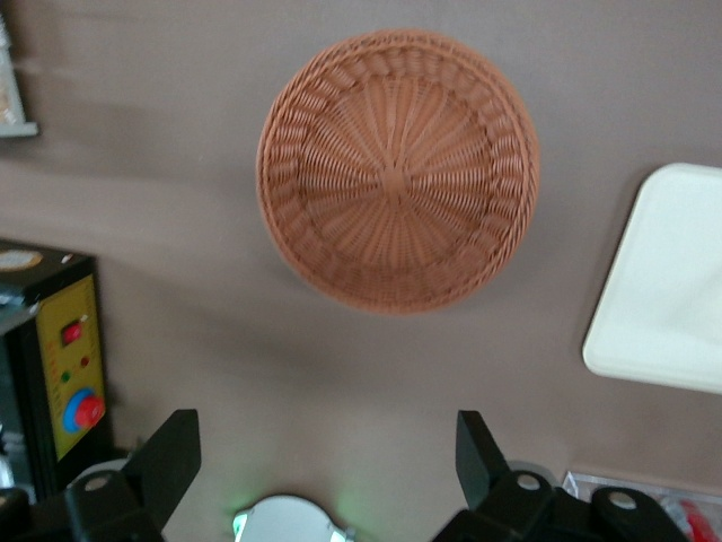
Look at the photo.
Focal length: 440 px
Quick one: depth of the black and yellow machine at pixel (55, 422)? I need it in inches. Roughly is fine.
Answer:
21 inches
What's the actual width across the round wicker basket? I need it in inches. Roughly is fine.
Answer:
11 inches
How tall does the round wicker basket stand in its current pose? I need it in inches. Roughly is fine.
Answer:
2 inches
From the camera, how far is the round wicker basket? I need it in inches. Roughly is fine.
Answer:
19 inches
